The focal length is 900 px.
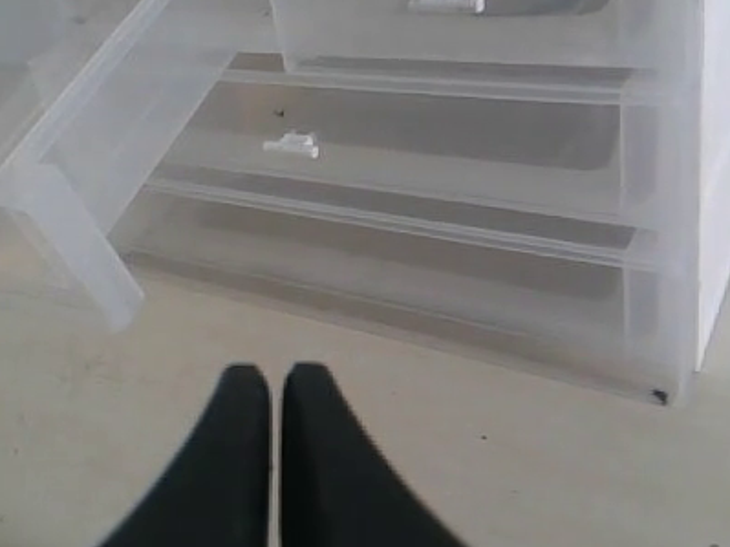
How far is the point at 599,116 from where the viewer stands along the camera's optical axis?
1.196 feet

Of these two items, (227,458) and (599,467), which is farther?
(599,467)

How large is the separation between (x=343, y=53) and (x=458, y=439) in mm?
180

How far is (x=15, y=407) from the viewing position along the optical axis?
47.9cm

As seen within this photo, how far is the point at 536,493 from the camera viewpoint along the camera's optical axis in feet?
1.266

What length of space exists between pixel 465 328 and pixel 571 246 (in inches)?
3.63

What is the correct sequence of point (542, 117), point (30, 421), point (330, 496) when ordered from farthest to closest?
point (30, 421) > point (542, 117) > point (330, 496)

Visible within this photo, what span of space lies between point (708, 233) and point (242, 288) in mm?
260

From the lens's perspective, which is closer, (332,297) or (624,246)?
(624,246)

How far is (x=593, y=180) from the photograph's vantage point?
387 mm

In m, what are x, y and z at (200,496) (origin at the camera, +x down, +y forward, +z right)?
(0.020, 0.084, -0.015)

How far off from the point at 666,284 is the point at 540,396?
3.11 inches

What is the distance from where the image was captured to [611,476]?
1.273 feet

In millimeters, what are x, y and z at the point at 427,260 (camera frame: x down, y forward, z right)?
(-7, 484, 33)

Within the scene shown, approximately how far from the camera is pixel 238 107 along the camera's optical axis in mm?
455

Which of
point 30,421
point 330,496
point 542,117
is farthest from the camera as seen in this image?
point 30,421

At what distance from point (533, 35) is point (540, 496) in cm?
18.5

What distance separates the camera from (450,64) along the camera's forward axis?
1.250 feet

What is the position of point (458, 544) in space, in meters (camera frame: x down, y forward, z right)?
(0.023, 0.080, 0.008)

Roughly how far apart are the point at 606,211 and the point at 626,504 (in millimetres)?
116

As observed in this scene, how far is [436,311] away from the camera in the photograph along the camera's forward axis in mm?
486

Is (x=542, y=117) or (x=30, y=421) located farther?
(x=30, y=421)

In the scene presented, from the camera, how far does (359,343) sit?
0.480m
